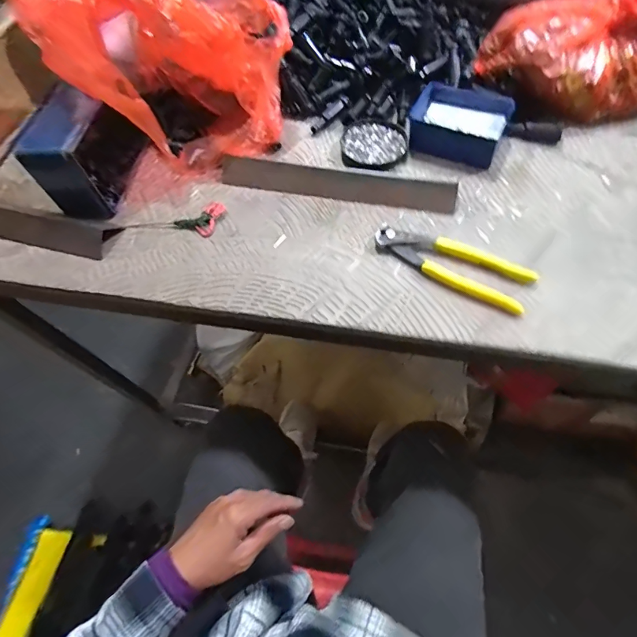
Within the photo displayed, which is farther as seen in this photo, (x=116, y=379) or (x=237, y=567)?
(x=116, y=379)

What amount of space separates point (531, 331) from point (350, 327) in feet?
0.564

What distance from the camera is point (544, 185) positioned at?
488mm

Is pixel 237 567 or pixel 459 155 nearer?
pixel 237 567

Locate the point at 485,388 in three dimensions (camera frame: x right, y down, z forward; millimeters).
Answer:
(467, 192, 1164)

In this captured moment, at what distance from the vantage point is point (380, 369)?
1.006 meters

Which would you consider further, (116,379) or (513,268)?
(116,379)

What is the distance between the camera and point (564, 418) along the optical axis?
3.471 ft

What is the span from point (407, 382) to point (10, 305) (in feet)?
2.513

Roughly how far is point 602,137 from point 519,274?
0.264 meters

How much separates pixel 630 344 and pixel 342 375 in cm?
72.0

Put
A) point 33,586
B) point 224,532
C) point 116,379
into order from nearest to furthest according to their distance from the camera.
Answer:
point 224,532
point 116,379
point 33,586

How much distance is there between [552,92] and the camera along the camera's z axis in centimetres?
49.1

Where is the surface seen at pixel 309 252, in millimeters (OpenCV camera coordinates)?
(-8, -73, 465)

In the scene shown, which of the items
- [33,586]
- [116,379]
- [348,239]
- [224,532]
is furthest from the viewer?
[33,586]

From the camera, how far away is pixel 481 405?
1.180 metres

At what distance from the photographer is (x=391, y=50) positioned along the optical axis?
57.2 centimetres

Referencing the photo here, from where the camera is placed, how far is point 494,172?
0.503 m

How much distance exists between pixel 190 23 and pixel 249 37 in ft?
0.236

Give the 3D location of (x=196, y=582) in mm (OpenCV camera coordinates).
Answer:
(-107, 235, 406)

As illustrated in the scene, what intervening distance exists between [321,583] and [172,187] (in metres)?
0.570

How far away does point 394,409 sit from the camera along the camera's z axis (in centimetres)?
101.8

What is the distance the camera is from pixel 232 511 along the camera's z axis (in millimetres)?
422
